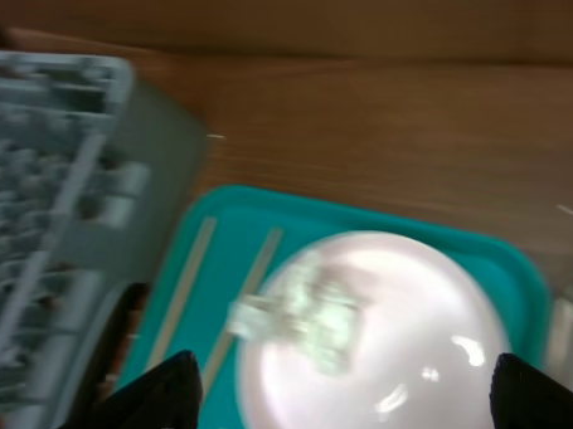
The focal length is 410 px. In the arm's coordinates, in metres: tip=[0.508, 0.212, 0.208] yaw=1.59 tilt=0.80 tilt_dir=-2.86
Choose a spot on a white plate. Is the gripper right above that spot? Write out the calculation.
White plate: pixel (407, 403)
Going straight down, the gripper lands at: (422, 370)
Gap right in the picture ≈ -0.011 m
Gap up in the picture ≈ -0.021 m
Picture right, in the arm's axes = (cos(yaw), sin(yaw)) = (cos(1.59), sin(1.59)) = (-0.019, 1.000)
Picture up, in the arm's axes = (-sin(yaw), cos(yaw)) = (-1.000, -0.019)
Move = gap right × picture right + gap up × picture up = -0.011 × (-0.019, 1.000) + (-0.021) × (-1.000, -0.019) = (0.021, -0.011) m
Target = tip + move = (0.508, 0.212) + (0.021, -0.011) = (0.529, 0.201) m
Distance to move = √(0.021² + (-0.011)²) = 0.024 m
Lined up (within 0.02 m)? 0.024 ≥ 0.02, so no
